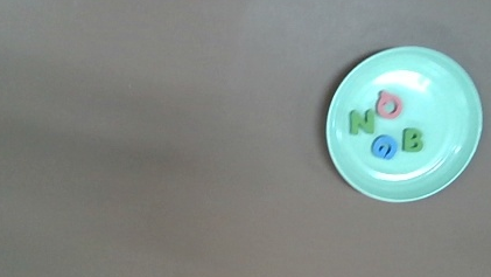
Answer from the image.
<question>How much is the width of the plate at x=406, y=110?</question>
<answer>~197 millimeters</answer>
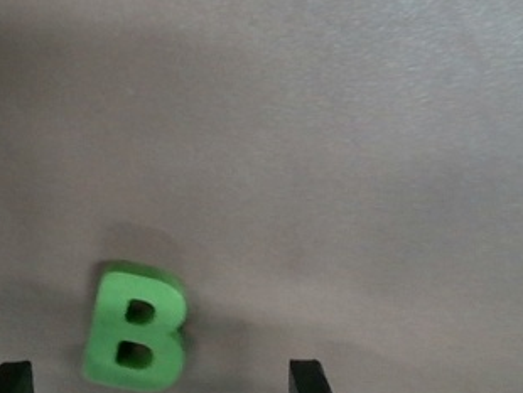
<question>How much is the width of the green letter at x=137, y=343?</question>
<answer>~23 millimeters</answer>
